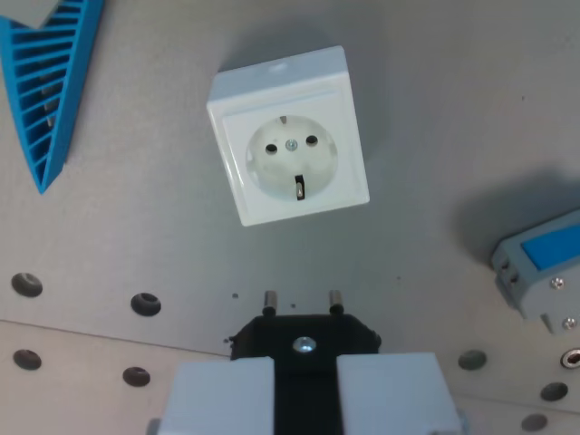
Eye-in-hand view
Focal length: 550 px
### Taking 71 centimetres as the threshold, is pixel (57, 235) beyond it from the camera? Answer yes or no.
No.

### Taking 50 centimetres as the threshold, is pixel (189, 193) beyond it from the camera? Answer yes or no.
No.

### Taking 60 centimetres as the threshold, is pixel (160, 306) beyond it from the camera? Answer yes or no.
No.

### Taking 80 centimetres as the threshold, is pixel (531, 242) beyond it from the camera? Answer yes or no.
No.

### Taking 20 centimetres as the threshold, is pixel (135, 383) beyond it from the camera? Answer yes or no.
Yes.

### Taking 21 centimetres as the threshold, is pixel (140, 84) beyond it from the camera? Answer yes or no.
Yes.

